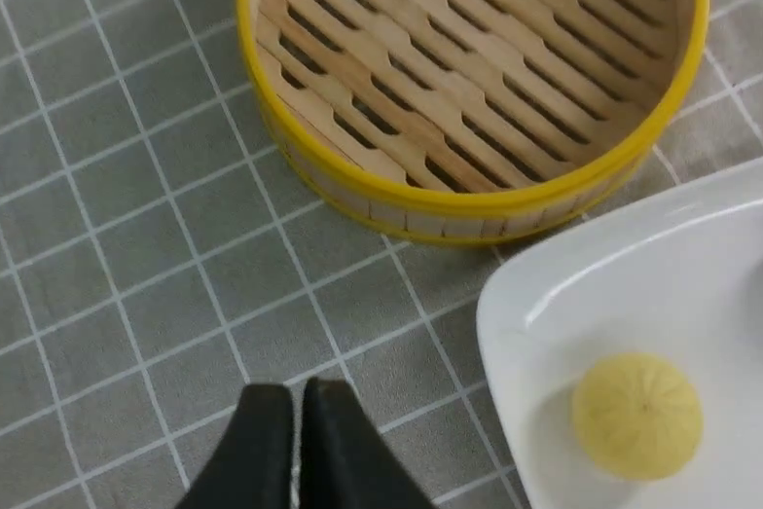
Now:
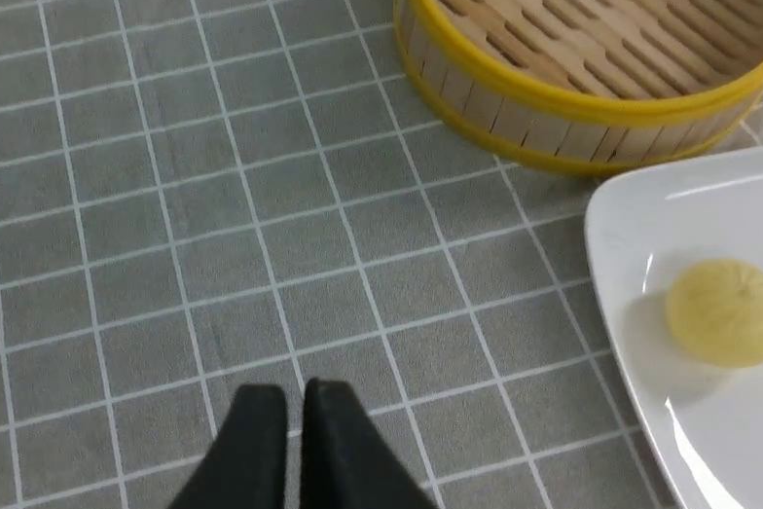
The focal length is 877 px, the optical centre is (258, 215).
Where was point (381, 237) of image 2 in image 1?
[272, 359]
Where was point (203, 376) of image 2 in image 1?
out of view
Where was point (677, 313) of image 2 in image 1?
[578, 433]
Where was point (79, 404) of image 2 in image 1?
out of view
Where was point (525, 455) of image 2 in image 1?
out of view
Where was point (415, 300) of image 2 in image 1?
hidden
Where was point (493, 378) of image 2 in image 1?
out of view
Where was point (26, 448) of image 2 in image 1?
out of view
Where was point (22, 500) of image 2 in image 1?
out of view
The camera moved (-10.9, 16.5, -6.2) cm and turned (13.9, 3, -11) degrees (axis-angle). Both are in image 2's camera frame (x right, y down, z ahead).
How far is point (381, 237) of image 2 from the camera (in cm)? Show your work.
Match in image 1: (272, 359)
Lens distortion: small
With the camera's turn undone = (272, 359) rotated by (-13.9, -3, 11) degrees = (174, 586)
Disparity in y = 586 - 237 = 349 px
Pixels from centre = 586 - 215 = 371 px
Depth = (focal length * move down - pixels from centre * move ahead) / disparity = (877 * 16.5 - 371 * (-6.2)) / 349 = (14470.5 - (-2300.2)) / 349 = 16770.7 / 349 = 48.1 cm
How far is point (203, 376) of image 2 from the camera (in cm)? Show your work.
Match in image 1: out of view, so can't triangulate
Estimated depth ~ 44.8 cm
